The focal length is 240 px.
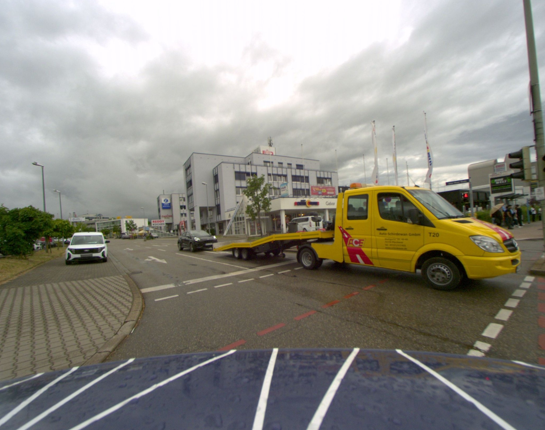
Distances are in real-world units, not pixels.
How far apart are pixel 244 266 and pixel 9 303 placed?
648 cm

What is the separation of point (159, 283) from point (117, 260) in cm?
1008

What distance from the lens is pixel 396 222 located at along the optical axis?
16.6 feet

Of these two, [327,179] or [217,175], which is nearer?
[217,175]

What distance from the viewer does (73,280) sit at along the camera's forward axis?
8754 mm

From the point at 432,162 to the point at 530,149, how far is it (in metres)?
15.3

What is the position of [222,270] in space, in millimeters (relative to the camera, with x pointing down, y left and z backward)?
(2144, 1924, -9228)

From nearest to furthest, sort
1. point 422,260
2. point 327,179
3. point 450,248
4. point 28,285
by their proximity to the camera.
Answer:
point 450,248 < point 422,260 < point 28,285 < point 327,179

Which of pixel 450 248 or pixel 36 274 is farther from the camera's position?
pixel 36 274

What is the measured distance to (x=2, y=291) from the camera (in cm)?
718

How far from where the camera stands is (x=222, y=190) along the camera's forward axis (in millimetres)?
46893

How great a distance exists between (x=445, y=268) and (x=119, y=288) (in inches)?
322

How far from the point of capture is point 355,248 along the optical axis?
599cm

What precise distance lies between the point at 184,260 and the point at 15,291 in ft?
21.3

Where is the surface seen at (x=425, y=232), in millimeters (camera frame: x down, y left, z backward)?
(363, -3072, -4738)

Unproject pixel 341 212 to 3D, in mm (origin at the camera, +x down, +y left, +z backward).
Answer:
(-60, -1865, -6371)

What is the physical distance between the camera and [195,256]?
47.7 ft

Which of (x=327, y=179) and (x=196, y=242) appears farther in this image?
(x=327, y=179)

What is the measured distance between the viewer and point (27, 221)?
13.3m

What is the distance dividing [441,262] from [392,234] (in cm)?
108

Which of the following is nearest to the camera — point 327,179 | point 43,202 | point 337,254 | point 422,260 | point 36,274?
point 422,260

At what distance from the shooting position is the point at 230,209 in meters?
45.9

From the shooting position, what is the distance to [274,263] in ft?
31.3
